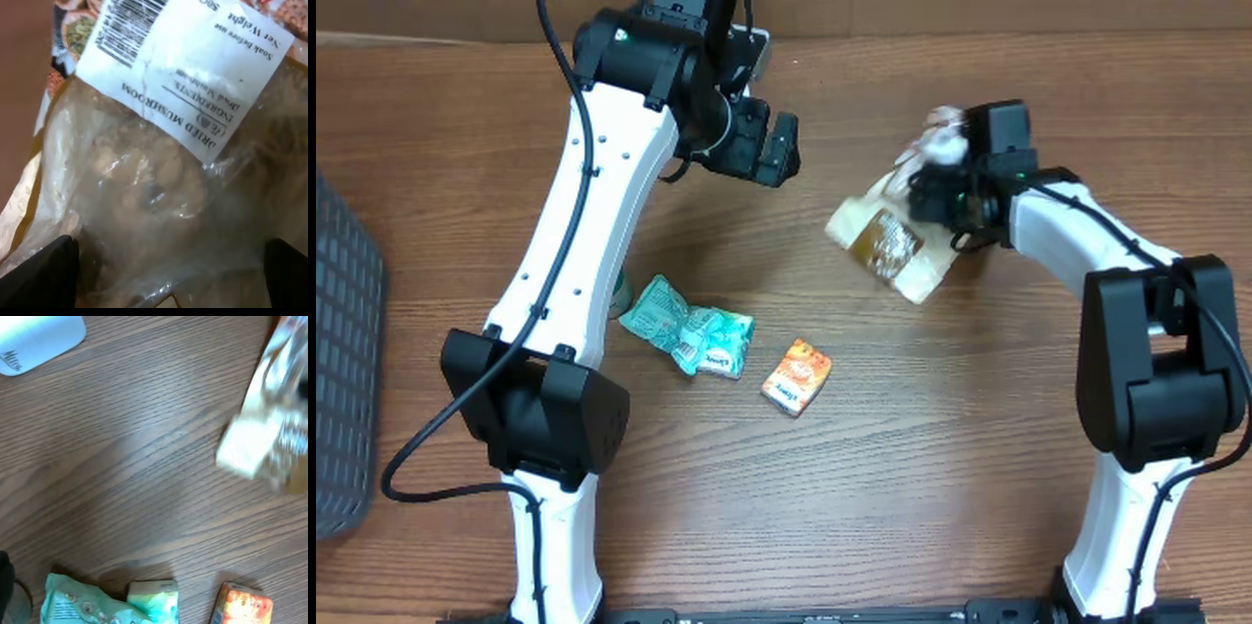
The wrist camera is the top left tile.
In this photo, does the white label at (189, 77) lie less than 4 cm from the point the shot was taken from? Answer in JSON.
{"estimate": false}

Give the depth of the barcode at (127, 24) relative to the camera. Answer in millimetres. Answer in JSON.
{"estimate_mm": 99}

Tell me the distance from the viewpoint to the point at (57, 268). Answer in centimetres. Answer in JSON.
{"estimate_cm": 8.0}

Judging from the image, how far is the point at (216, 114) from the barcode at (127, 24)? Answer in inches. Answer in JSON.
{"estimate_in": 1.8}

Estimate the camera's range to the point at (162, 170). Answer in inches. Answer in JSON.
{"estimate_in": 3.7}

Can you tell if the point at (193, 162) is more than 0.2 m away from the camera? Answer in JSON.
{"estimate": false}

